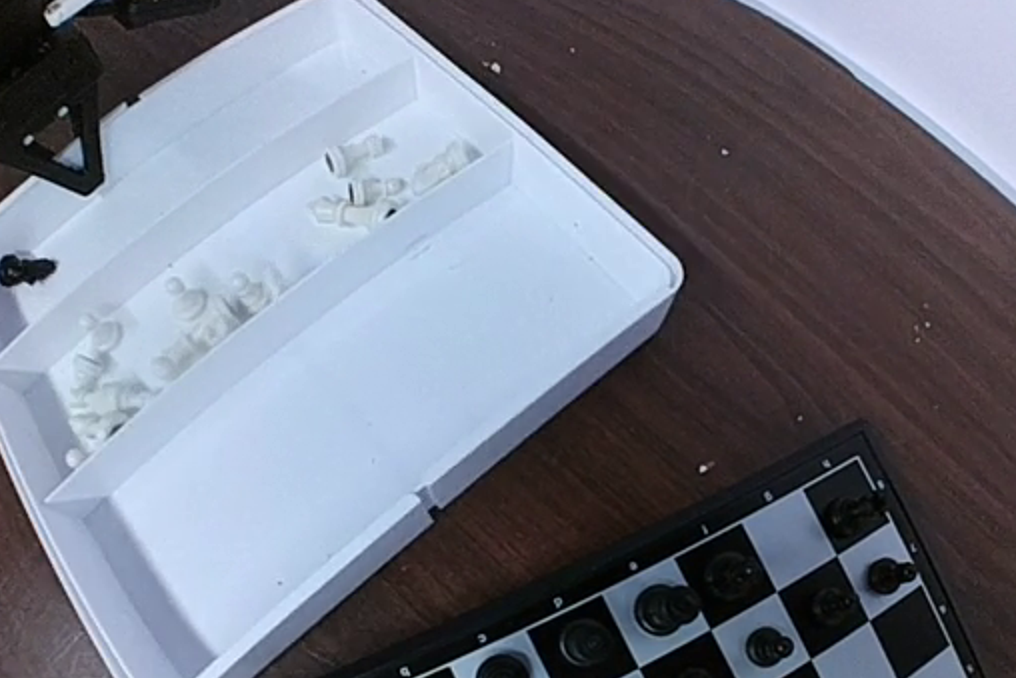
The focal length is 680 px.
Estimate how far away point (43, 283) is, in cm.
27.0
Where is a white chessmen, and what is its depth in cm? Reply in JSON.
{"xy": [345, 159], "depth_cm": 30.9}
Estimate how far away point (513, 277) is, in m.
0.306
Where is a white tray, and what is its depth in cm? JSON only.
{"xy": [429, 335], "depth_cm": 29.6}
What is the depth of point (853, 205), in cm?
34.7
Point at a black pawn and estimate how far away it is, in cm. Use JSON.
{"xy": [669, 605], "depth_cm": 24.5}
